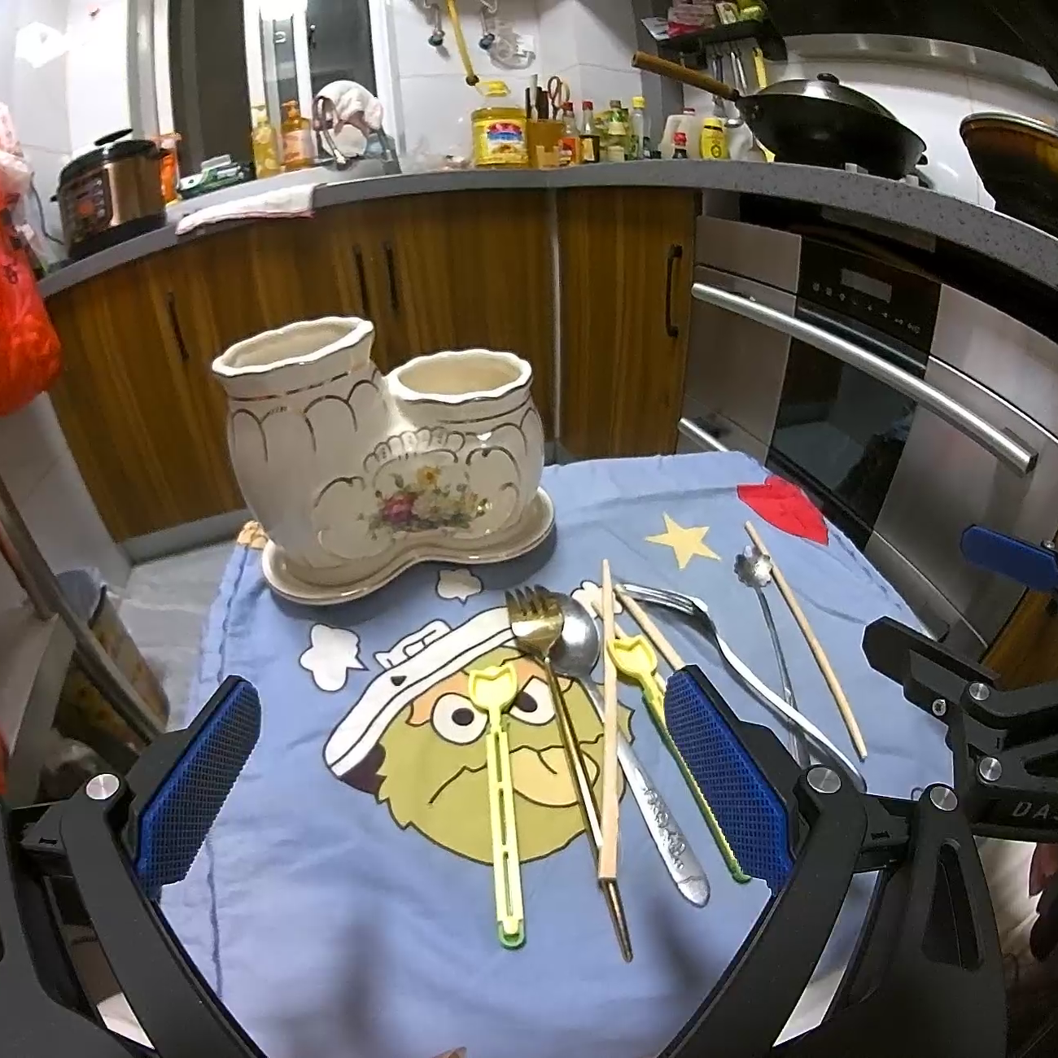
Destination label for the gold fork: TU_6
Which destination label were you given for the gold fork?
The destination label for the gold fork is TU_6.

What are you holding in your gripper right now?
My gripper is open and isn't holding anything.

I'd like to know which is nearer the camera: the ceramic holder @ (381, 465) or the wooden chopstick @ (611, 733). Answer in a sentence.
Of the ceramic holder @ (381, 465) and the wooden chopstick @ (611, 733), the one in front from the camera's view is the wooden chopstick.

What is the Euclidean distance between the ceramic holder @ (381, 465) and the silver spoon @ (576, 640)? Answer in a sentence.
A straight line from the ceramic holder @ (381, 465) to the silver spoon @ (576, 640) would be 13.2 centimetres long.

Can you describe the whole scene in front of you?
I see a kitchen with a surface covered by a blue cartoon-print cloth, where forks, spoons, wooden chopsticks and yellow-green plastic utensils are laid out. A cream ceramic holder with two openings and a floral design stands behind them. In the background there are wooden cabinets, a built-in appliance with a metal handle, and a counter with bottles, a cooker and a covered wok.

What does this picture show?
It shows assorted eating utensils and a floral two-part ceramic holder on a blue cartoon-print cloth in a kitchen, with black and blue gripper jaws in the foreground.

